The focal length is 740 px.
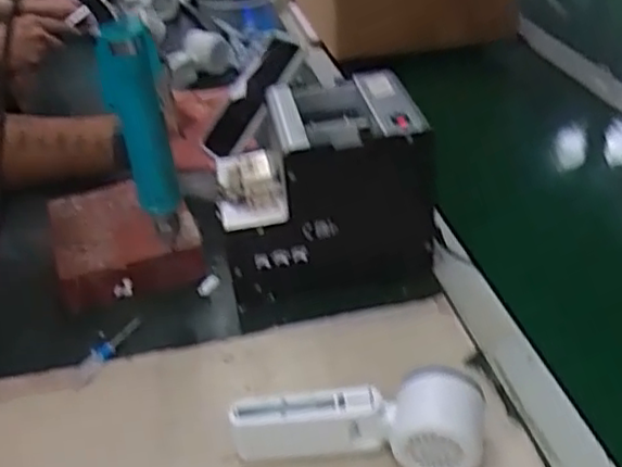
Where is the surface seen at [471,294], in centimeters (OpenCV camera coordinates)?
(14.2, 5.5, 65.5)

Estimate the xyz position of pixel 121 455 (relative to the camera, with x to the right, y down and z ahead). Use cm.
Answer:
(-13.5, 15.7, 51.8)

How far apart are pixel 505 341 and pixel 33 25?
80.1 cm

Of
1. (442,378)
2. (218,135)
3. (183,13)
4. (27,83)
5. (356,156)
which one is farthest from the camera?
(183,13)

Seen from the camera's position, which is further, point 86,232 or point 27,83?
point 27,83

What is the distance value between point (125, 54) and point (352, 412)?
30.1 cm

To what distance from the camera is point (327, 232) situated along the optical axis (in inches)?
24.65

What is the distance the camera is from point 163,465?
20.13 inches

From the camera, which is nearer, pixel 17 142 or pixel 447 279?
pixel 447 279

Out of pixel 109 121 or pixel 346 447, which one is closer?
pixel 346 447

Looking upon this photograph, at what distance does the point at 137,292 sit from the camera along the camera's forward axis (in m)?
0.67

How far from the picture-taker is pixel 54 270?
2.107ft

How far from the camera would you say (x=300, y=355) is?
59.8 cm

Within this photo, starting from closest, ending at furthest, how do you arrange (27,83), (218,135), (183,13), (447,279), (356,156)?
(356,156), (447,279), (218,135), (27,83), (183,13)

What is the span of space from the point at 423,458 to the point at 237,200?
0.915 ft

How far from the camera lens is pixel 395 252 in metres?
0.64

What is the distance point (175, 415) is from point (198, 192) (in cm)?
35.9

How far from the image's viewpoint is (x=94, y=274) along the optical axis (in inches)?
25.77

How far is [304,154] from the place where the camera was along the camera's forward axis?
22.80 inches

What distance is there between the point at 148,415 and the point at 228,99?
14.59 inches

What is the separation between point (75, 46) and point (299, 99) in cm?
54.6

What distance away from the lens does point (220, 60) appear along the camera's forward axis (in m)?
1.08

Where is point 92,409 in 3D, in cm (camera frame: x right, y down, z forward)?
(-16.5, 13.4, 55.4)
